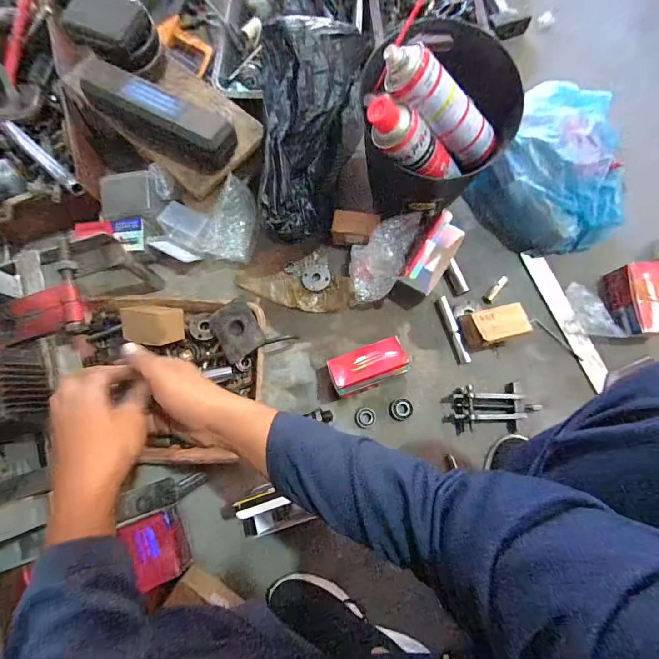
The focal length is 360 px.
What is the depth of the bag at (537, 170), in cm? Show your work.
Edge pixels: (543, 82), (543, 256)
Actual span ≈ 31.9 cm
Apparent span = 256 − 82 = 174 px
Distance from the camera = focal length × actual span / apparent span = 360 × 31.9 / 174 = 66.0 cm
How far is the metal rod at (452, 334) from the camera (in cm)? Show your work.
Edge pixels: (439, 297), (466, 364)
Actual span ≈ 13.5 cm
Apparent span = √((466 − 439)² + (364 − 297)²) = 72 px
Distance from the camera = focal length × actual span / apparent span = 360 × 13.5 / 72 = 67.5 cm
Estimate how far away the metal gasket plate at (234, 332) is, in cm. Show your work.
Edge pixels: (222, 306), (250, 355)
Actual span ≈ 9.9 cm
Apparent span = √((250 − 222)² + (355 − 306)²) = 56 px
Distance from the camera = focal length × actual span / apparent span = 360 × 9.9 / 56 = 63.6 cm
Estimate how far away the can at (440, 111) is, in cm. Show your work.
Edge pixels: (386, 47), (492, 153)
Actual span ≈ 21.3 cm
Apparent span = √((492 − 386)² + (153 − 47)²) = 150 px
Distance from the camera = focal length × actual span / apparent span = 360 × 21.3 / 150 = 51.1 cm
